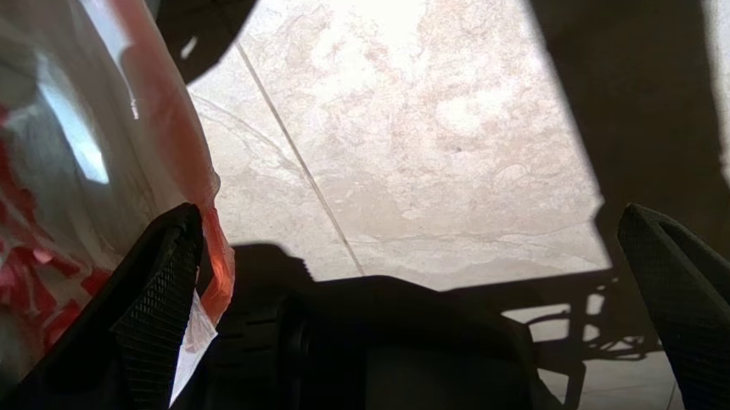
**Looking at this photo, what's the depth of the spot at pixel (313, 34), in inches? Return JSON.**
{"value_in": 13.0}

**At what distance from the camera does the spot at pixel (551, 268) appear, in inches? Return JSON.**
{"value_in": 19.6}

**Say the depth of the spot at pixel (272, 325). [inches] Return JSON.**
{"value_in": 18.0}

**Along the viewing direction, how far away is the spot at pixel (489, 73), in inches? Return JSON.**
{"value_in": 13.7}

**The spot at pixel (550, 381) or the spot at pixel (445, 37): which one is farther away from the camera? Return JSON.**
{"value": "spot at pixel (550, 381)"}

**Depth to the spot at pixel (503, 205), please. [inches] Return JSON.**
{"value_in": 17.2}

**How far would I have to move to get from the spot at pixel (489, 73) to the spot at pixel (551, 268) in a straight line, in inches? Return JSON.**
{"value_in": 8.8}

